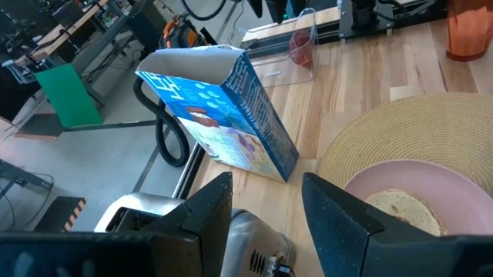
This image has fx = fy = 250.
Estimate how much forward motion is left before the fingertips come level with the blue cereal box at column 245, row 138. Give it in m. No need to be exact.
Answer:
About 0.28 m
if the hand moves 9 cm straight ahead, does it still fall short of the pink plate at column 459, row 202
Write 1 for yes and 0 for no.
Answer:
1
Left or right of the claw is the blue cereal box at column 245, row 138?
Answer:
Left
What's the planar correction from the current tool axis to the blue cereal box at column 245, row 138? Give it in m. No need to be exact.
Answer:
0.02 m to the left, 0.08 m down
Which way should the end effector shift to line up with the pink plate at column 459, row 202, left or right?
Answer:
Right
